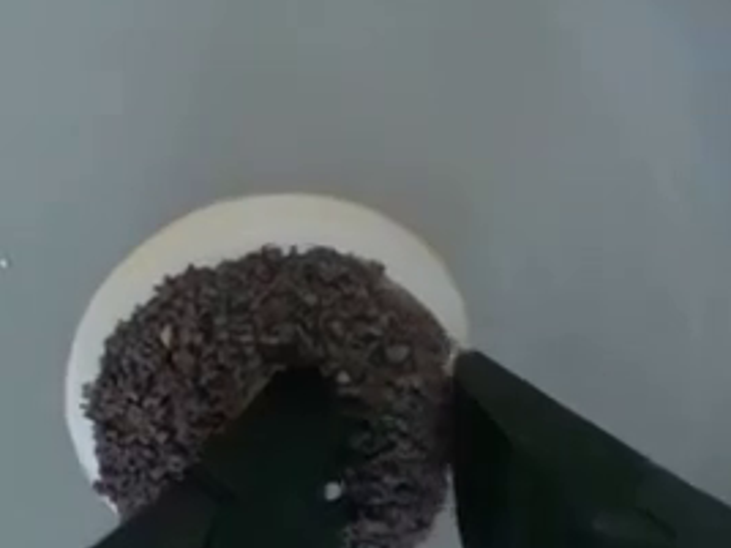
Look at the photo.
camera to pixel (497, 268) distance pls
12.8cm

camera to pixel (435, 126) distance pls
12.7cm

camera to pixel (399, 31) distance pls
12.6cm

